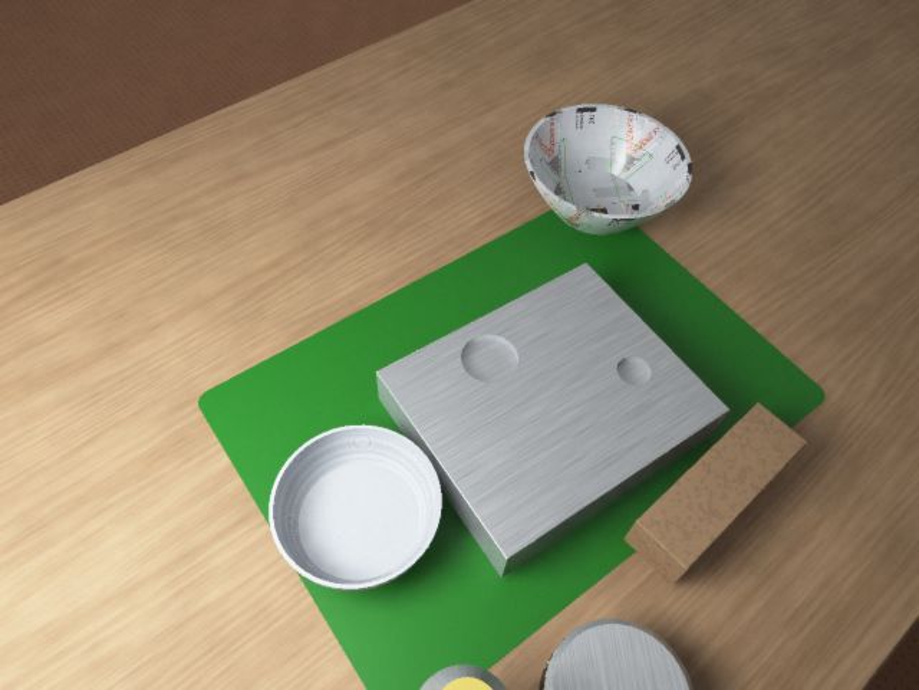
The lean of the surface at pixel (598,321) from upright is 90°.
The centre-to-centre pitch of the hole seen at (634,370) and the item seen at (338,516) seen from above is 21.5 cm.
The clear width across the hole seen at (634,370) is 2.5 cm.
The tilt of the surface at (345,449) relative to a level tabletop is 66°.
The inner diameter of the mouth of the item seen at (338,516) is 10.4 cm.
